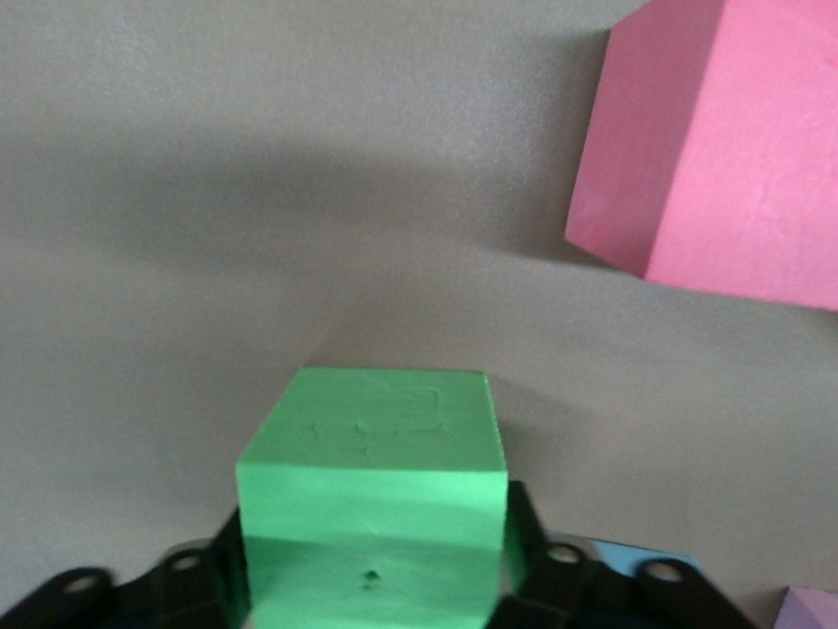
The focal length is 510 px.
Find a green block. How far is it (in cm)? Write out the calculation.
Pixel: (371, 475)
Edges: (240, 498), (506, 498)
Size in pixels = 506 - 240 = 266 px
Physical size: about 6.0 cm
Depth = focal length * physical size / size in pixels = 510 * 6.0 / 266 = 11.5 cm
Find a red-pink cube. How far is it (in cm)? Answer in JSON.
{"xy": [705, 190], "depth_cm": 9.5}
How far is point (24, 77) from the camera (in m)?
0.144
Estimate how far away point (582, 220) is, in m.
0.139
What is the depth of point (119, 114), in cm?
14.6
